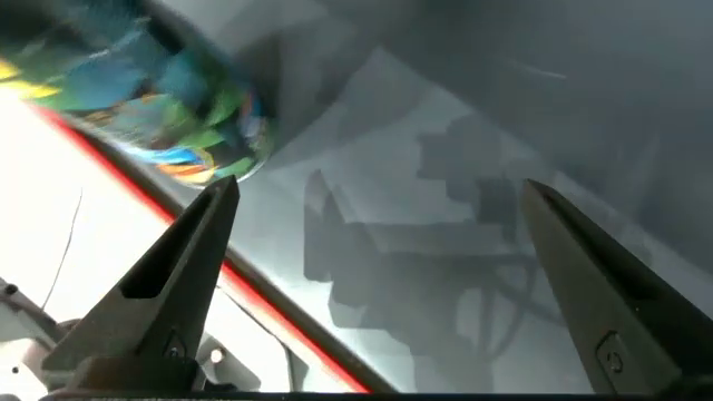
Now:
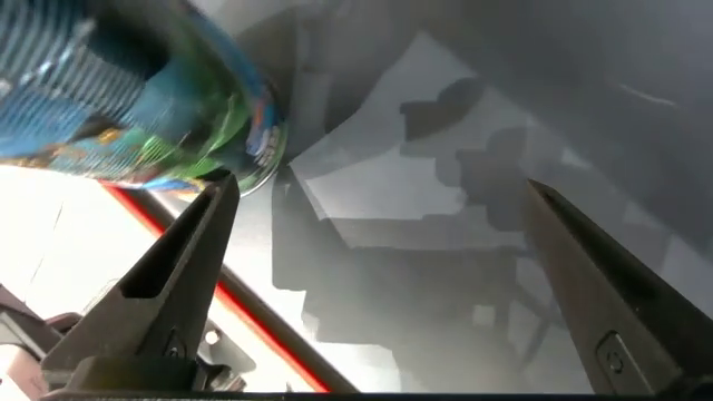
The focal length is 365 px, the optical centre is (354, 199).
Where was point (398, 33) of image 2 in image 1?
[362, 45]
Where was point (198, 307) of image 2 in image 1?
on the gripper
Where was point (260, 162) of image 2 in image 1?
[252, 145]
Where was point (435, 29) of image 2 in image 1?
[392, 40]
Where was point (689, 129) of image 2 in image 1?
[603, 108]
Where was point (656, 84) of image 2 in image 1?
[574, 73]
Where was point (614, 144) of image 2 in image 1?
[544, 123]
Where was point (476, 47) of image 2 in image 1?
[426, 52]
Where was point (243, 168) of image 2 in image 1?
[238, 148]
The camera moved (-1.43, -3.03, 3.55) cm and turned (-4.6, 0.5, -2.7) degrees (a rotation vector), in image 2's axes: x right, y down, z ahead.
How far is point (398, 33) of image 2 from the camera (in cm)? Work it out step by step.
In image 1: (362, 45)
Lens distortion: small
Without the rotation = (362, 45) rotated by (4.6, -0.5, 2.7) degrees = (367, 10)
Shift in x = 367 - 398 = -31 px
Pixels from centre = 367 - 354 = 13 px
Depth = (focal length · move right - pixels from centre · move ahead) / shift = (365 · (-1.43) - 13 · 3.55) / (-31) = (-521.95 - 46.15) / (-31) = -568.1 / (-31) = 18.3 cm
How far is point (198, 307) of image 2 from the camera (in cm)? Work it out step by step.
In image 1: it moves with the camera, so can't triangulate
Estimated depth ≈ 9.2 cm
